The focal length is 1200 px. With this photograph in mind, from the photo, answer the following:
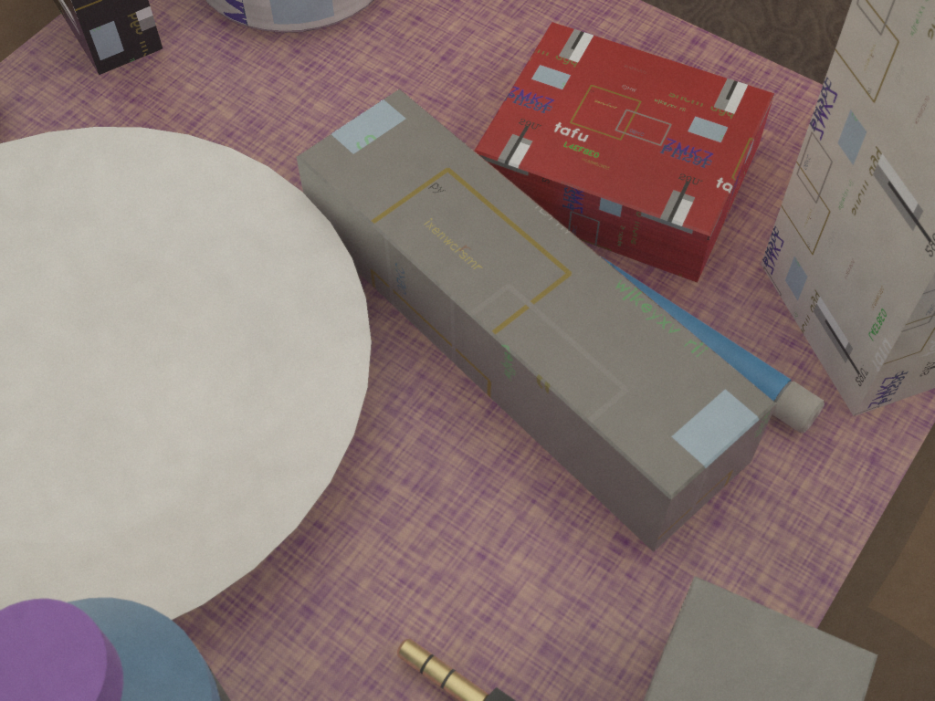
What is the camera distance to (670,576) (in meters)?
0.37

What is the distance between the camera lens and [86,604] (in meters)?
0.27

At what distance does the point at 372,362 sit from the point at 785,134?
0.18 metres

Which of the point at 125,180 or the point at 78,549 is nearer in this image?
the point at 78,549

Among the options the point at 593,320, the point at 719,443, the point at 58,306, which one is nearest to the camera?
the point at 719,443

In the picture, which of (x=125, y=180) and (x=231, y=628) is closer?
(x=231, y=628)

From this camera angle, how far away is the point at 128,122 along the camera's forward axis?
18.40 inches

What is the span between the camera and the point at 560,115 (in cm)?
42.9

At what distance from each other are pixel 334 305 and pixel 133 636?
0.530ft

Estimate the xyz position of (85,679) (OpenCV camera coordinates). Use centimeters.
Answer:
(-7.4, 6.4, 23.2)

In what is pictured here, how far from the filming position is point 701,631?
0.31 metres

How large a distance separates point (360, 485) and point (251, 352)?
61 millimetres

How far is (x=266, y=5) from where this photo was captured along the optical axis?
475 millimetres

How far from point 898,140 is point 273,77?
0.834ft

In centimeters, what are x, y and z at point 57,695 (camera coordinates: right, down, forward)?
(-7.9, 6.6, 23.1)

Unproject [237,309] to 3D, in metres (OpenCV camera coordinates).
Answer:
(-0.079, -0.014, 0.415)

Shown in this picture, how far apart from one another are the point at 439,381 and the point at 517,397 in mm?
35

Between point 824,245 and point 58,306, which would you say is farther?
point 58,306

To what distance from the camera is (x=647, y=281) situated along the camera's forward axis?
0.43 meters

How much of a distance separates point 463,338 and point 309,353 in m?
0.05

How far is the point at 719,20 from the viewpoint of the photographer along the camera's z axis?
748 mm

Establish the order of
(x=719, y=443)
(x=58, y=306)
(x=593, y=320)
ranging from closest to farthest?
1. (x=719, y=443)
2. (x=593, y=320)
3. (x=58, y=306)

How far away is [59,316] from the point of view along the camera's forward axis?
41.6 cm
